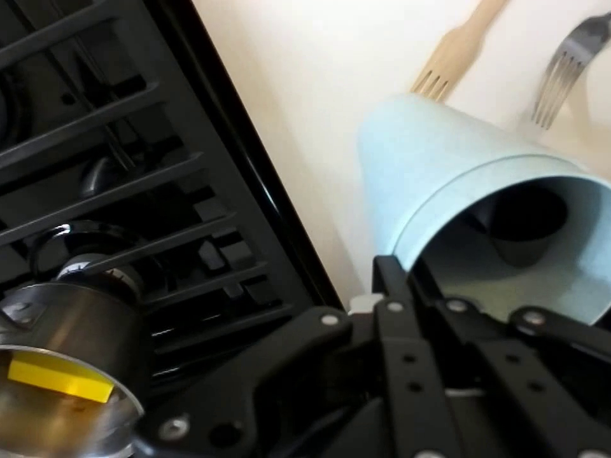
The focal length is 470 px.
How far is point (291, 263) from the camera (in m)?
0.371
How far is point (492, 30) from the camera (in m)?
0.300
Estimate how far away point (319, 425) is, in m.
0.116
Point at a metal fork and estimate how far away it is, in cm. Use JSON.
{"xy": [582, 45], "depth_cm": 30.3}
